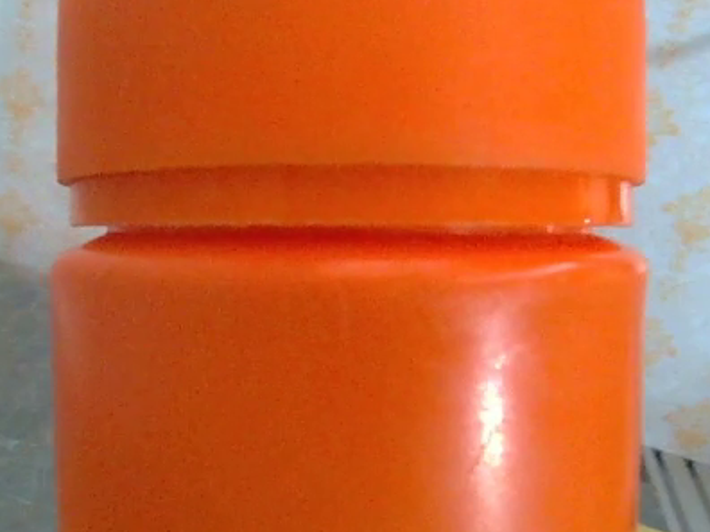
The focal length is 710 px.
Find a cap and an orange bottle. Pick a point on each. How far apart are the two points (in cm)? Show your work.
Cap: pixel (332, 63), depth ≈ 4.7 cm
Orange bottle: pixel (348, 323), depth ≈ 4.7 cm
Difference in the image plane ≈ 1.7 cm
Depth difference = 4.7 − 4.7 = 0.0 cm
Distance = √(difference in the image plane² + depth difference²) = √(1.7² + 0.0²) = 1.7 cm
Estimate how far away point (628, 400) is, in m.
0.060
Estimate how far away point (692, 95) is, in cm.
56.9
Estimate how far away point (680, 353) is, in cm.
63.1
